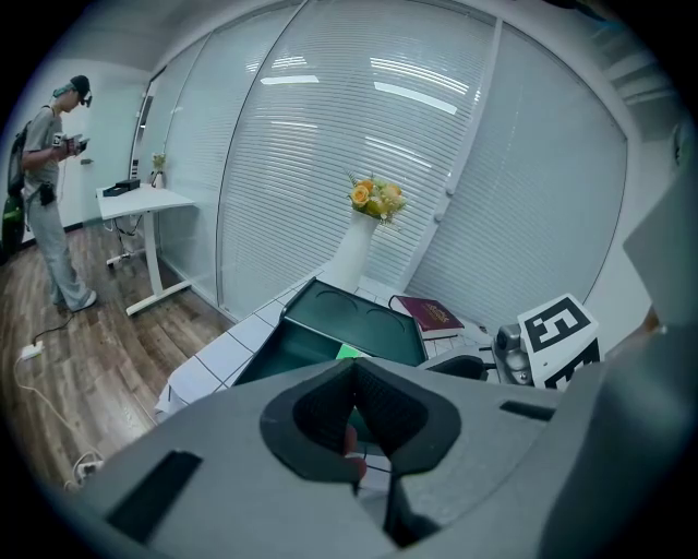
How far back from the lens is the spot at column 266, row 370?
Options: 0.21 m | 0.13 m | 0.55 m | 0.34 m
0.21 m
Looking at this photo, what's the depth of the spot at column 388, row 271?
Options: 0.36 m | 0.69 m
0.69 m
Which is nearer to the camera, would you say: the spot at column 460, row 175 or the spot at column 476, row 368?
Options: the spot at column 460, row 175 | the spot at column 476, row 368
the spot at column 476, row 368
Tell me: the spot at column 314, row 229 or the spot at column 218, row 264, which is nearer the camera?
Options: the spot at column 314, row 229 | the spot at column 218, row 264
the spot at column 314, row 229
